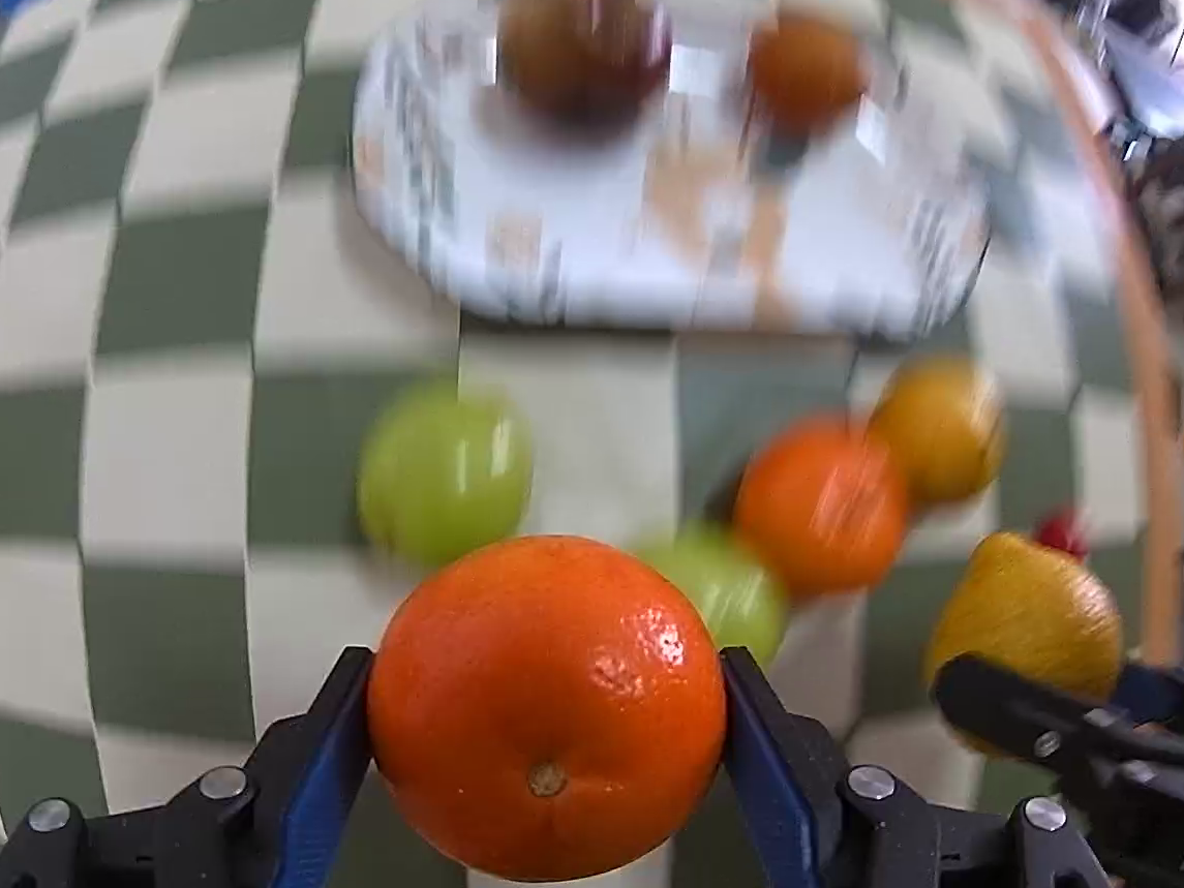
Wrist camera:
- To grasp the green apple seen at <443, 462>, what opening width is needed?
- ~0.053m
